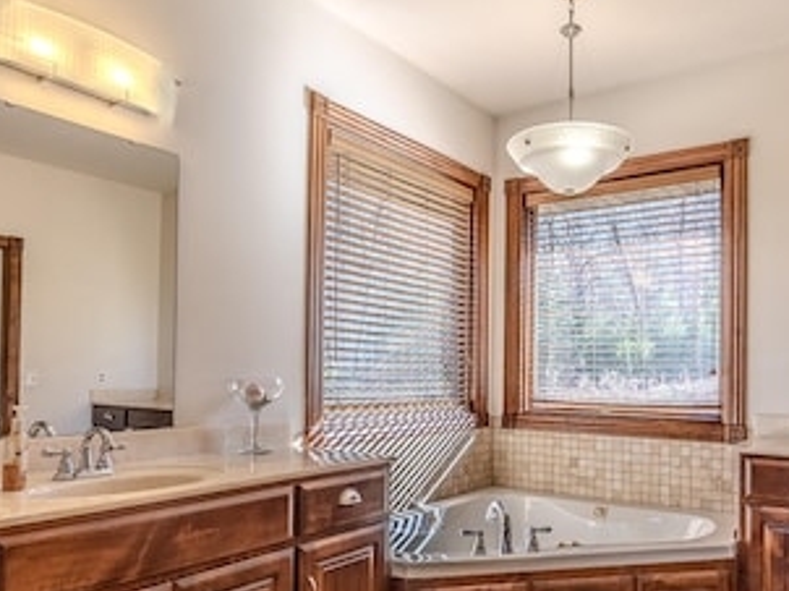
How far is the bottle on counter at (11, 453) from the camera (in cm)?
173.9
